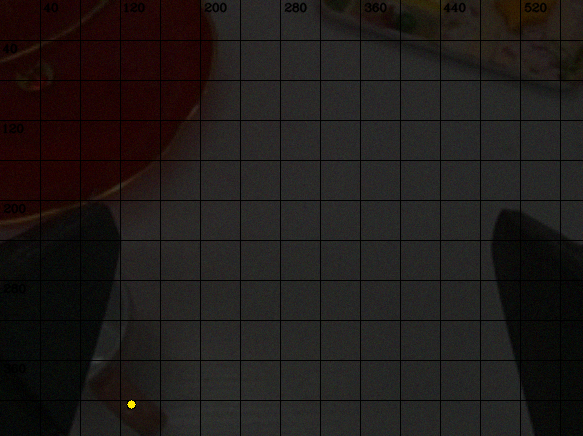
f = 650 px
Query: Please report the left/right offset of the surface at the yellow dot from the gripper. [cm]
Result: 7.8 centimetres to the left.
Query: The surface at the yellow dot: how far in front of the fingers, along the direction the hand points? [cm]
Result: 0.6 centimetres.
